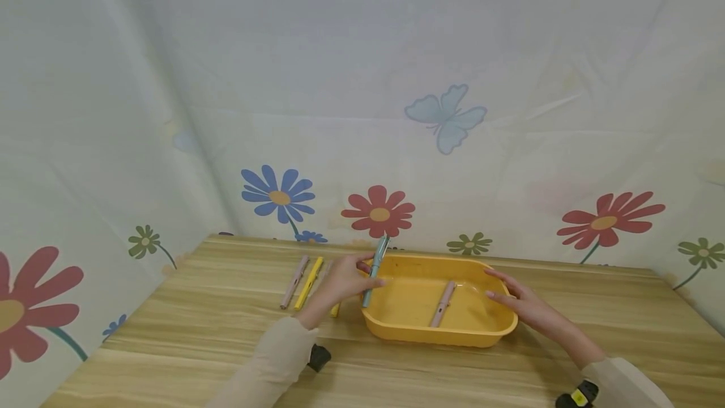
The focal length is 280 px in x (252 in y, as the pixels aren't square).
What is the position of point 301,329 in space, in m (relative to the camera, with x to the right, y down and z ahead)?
(-0.081, 0.165, 0.333)

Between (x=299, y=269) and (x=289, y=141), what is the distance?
0.28m

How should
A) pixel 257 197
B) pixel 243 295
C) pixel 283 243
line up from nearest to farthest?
pixel 243 295 < pixel 257 197 < pixel 283 243

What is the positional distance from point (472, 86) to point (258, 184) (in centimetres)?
42.2

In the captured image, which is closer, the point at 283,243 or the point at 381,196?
the point at 381,196

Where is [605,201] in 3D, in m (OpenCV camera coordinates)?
(0.422, -0.007, 0.495)

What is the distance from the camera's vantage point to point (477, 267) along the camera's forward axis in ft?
1.66

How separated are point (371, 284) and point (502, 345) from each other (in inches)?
9.49

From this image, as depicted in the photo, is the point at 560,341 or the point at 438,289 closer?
the point at 560,341

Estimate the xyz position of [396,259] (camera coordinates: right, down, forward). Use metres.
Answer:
(0.053, 0.116, 0.539)

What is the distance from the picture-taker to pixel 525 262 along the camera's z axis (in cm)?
61.3

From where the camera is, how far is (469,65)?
15.12 inches

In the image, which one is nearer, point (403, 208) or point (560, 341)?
point (560, 341)

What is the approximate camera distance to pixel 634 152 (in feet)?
1.43

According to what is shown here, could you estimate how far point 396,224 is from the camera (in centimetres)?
59.2

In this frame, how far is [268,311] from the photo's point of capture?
1.605 feet

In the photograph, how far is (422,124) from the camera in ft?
1.46

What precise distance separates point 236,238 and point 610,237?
2.684ft

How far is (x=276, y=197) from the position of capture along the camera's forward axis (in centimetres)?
56.6

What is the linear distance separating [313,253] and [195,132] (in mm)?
345

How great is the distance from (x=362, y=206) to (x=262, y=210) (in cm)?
22.1

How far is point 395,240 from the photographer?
622 millimetres

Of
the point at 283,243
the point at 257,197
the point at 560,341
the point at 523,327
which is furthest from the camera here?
the point at 283,243
